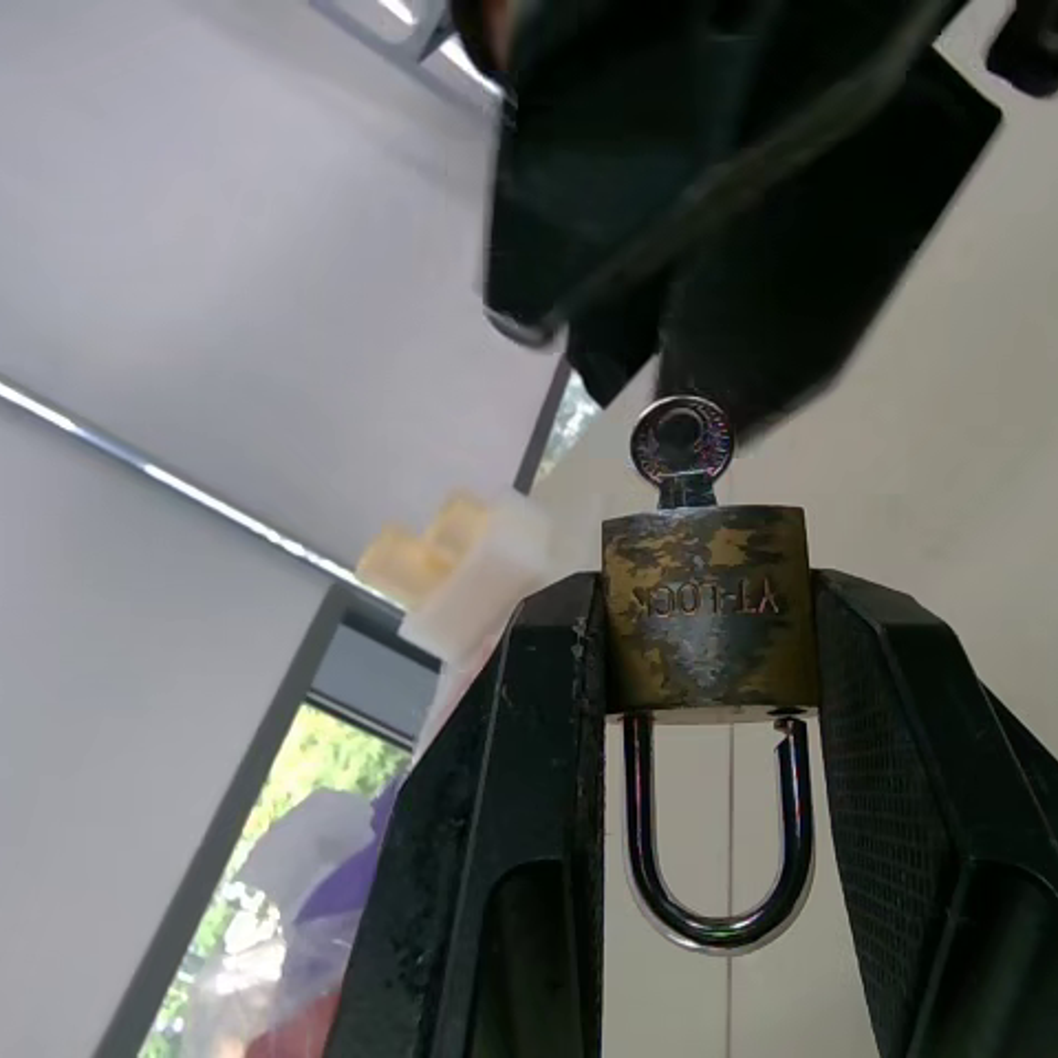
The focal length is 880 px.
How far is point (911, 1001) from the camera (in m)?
0.065
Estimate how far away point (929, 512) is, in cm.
29.2
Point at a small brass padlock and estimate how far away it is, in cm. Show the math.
Location: (704, 578)
Opposite edges: (700, 400), (725, 953)
Size in the image = √((725 − 700)² + (953 − 400)²) = 554 px
Actual size ≈ 6.3 cm
Depth = focal length × actual size ÷ size in the image = 880 × 6.3 ÷ 554 = 10.0 cm
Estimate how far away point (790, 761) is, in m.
0.097
